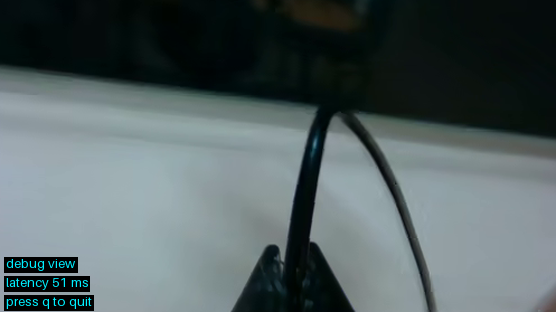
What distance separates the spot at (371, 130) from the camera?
35.9 cm from the camera.
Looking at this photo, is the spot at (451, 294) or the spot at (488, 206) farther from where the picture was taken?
The spot at (451, 294), I'd say.
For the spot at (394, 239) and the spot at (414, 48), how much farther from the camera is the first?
Roughly 5.9 cm.
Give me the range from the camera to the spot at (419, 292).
Roughly 49.8 cm.
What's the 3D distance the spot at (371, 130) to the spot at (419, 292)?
Best guess: 27.5 cm.
